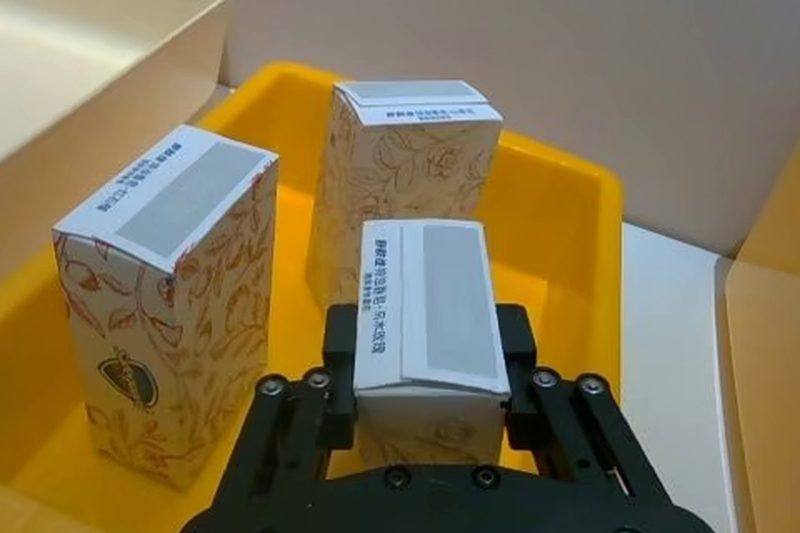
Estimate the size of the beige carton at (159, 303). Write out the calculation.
Actual size ≈ 10.9 cm
Endpoints: (148, 473), (170, 136)
Size in pixels = √((170 - 148)² + (473 - 136)²) = 338 px
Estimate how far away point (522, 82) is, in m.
0.39
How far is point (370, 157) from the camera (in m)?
0.24
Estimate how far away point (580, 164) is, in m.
0.31
